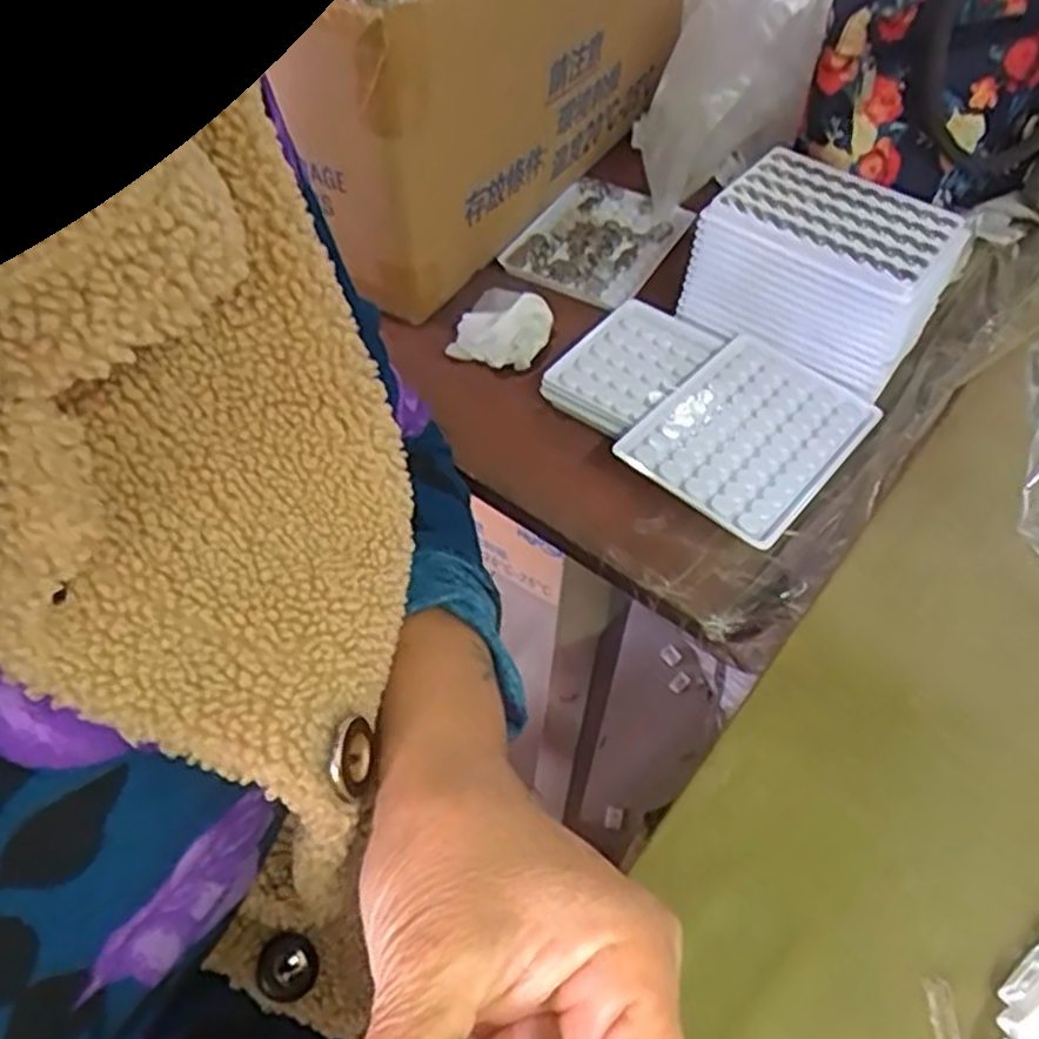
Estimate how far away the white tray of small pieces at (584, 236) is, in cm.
59.0
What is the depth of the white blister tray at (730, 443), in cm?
46.0
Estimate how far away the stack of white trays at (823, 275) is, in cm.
50.8
